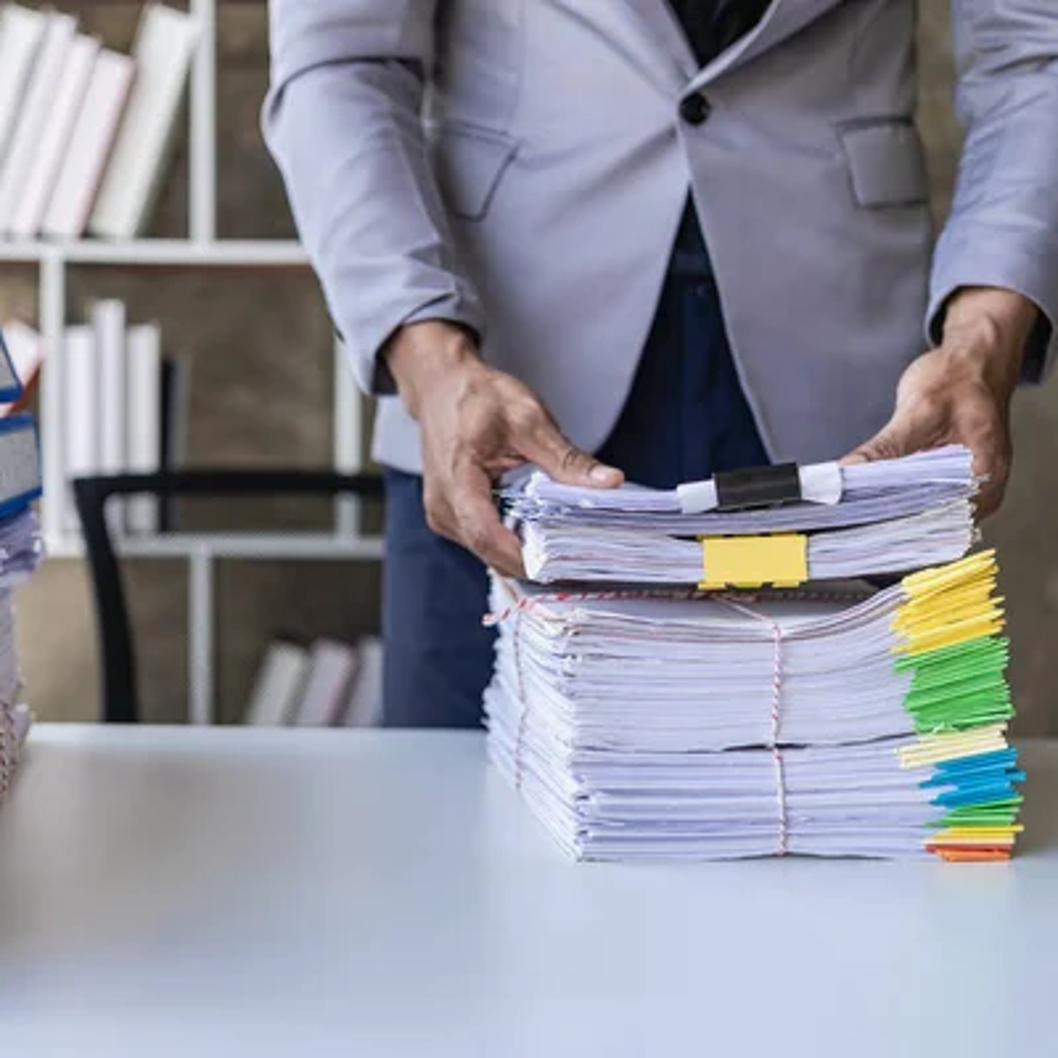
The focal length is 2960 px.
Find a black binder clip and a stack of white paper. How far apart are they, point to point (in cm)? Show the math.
Black binder clip: at (757, 488), depth ≈ 145.4 cm
Stack of white paper: at (683, 517), depth ≈ 146.3 cm
Difference in the image plane ≈ 3.8 cm
Depth difference = 146.3 − 145.4 = 0.9 cm
Total distance = √(difference in the image plane² + depth difference²) = √(3.8² + 0.9²) = 3.9 cm
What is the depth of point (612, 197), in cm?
209.1
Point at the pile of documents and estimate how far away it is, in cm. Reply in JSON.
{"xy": [760, 678], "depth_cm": 146.8}
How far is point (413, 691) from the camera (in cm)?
215.5
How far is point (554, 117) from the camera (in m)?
2.098
